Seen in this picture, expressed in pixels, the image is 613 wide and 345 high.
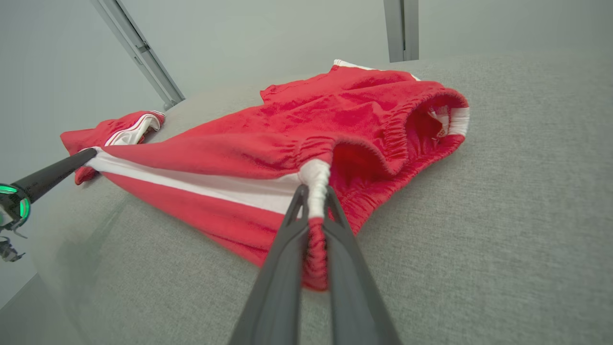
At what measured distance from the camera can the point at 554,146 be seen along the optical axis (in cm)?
16.2

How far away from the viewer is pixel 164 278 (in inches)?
8.04

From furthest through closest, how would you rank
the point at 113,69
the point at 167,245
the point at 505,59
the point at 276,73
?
1. the point at 113,69
2. the point at 276,73
3. the point at 505,59
4. the point at 167,245

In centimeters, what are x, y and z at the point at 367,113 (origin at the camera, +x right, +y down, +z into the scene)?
(5.4, -5.1, 20.9)

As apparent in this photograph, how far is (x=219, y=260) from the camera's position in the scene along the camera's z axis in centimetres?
19.3

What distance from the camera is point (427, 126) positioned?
192 millimetres

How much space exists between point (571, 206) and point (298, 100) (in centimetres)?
24.5

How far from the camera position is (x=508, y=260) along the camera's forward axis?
0.12 metres

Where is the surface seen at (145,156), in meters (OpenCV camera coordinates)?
(-0.146, -0.013, 0.212)

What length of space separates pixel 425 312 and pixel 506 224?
71 mm

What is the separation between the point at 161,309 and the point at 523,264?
24.8 cm

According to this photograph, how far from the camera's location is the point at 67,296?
24.6 centimetres

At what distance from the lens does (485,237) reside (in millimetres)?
136

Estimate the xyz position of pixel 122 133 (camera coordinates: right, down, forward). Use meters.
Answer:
(-0.320, -0.065, 0.406)

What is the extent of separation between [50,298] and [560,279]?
460 mm

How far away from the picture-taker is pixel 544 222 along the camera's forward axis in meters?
0.13

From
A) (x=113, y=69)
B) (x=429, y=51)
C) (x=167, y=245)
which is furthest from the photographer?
(x=113, y=69)

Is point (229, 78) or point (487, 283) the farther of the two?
point (229, 78)

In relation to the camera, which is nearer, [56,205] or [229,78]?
[56,205]

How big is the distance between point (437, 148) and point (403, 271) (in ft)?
0.32

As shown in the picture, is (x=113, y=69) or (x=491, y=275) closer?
(x=491, y=275)

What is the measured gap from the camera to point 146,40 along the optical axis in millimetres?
962

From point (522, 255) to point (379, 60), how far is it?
0.63 metres
